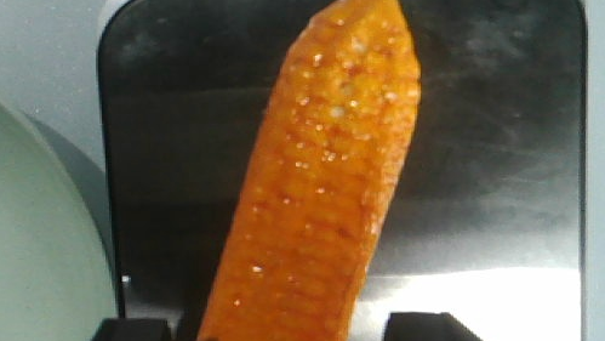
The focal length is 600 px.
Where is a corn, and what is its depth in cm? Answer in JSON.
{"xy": [315, 236], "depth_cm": 13.7}
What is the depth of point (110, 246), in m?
0.202
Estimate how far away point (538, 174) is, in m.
0.171
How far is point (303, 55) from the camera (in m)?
0.138
